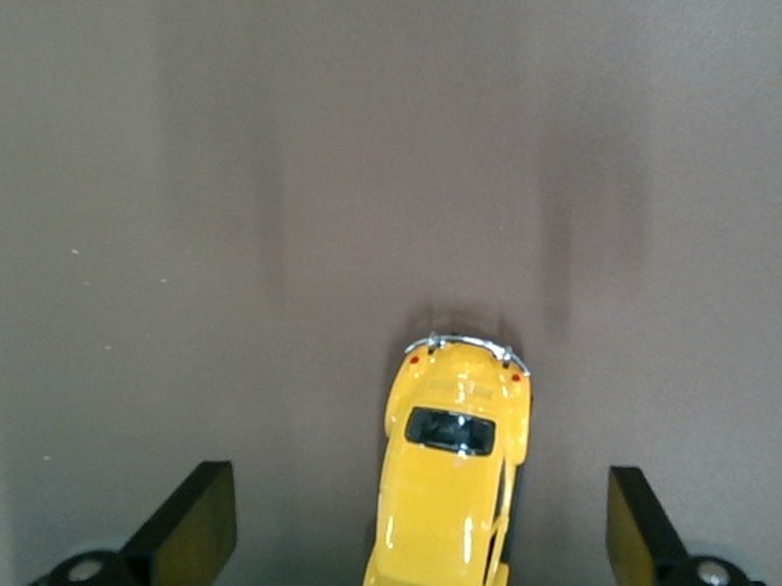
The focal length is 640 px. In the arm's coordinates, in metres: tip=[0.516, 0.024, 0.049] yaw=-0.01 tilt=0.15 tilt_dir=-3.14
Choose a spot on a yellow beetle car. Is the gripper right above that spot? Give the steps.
Yellow beetle car: pixel (459, 401)
Going straight down, the gripper lands at: (437, 455)
Error right in the image ≈ 0.006 m
Error up in the image ≈ 0.014 m
Image right, in the arm's axes = (cos(yaw), sin(yaw)) = (cos(-0.01), sin(-0.01)) = (1.000, -0.010)
Image up, in the arm's axes = (-sin(yaw), cos(yaw)) = (0.010, 1.000)
Move = error right · image right + error up · image up = 0.006 · (1.000, -0.010) + 0.014 · (0.010, 1.000) = (0.006, 0.014) m
Goal = tip + move = (0.516, 0.024) + (0.006, 0.014) = (0.522, 0.038) m
Distance to move = √(0.006² + 0.014²) = 0.015 m
Lined up (within 0.02 m)? 0.015 < 0.02, so yes
